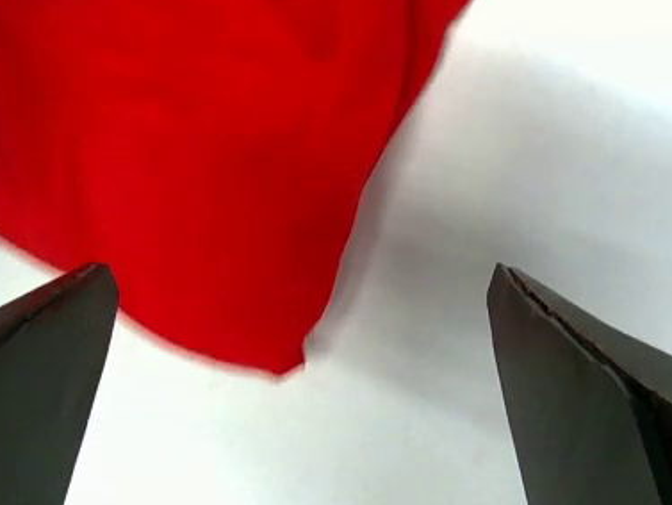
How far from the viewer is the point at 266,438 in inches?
13.52

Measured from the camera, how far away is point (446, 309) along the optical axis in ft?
0.97

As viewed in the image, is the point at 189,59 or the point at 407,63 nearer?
the point at 407,63

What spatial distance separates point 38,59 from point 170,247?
0.335 feet

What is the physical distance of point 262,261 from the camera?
0.945 feet

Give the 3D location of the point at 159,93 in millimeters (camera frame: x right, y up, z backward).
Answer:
(-73, 65, -282)

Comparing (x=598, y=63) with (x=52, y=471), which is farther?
(x=598, y=63)

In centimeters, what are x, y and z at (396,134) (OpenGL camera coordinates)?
(2.4, 4.7, -27.6)

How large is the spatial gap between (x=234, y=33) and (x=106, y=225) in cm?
10.8

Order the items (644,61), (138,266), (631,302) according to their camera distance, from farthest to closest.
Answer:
1. (138,266)
2. (631,302)
3. (644,61)

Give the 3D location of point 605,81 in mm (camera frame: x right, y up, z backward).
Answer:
(97, 62, -249)

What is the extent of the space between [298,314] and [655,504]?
0.727 feet

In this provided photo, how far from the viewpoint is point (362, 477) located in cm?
33.5

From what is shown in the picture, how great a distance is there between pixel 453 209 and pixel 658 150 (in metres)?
0.08

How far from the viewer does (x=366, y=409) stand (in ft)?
1.06

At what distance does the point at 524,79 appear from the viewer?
0.841 feet

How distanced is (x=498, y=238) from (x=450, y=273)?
25mm

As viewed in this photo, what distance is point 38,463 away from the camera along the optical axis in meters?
0.11

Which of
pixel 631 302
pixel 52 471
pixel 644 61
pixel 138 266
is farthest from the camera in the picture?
pixel 138 266

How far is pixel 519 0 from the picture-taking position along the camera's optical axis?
0.813 ft

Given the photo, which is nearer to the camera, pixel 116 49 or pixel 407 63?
pixel 407 63

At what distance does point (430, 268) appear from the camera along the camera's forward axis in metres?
0.29

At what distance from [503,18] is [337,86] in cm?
6.6
